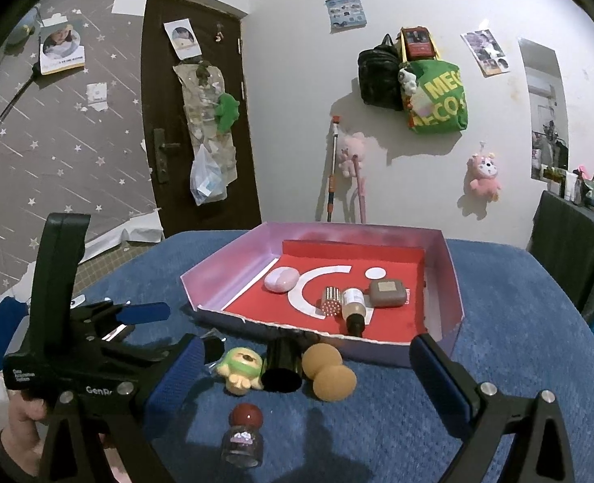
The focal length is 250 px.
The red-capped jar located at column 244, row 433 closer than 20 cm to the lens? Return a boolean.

True

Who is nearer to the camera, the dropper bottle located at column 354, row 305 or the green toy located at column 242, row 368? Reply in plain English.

The green toy is in front.

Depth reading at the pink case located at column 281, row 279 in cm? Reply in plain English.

Approximately 35.3 cm.

